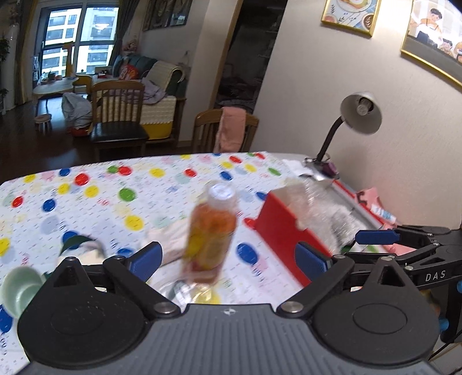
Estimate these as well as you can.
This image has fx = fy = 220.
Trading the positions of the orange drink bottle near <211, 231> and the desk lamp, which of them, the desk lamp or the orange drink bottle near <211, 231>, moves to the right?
the orange drink bottle
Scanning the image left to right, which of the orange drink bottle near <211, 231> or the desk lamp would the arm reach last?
the desk lamp
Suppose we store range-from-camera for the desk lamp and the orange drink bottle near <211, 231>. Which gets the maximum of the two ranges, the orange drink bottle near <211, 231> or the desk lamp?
the desk lamp
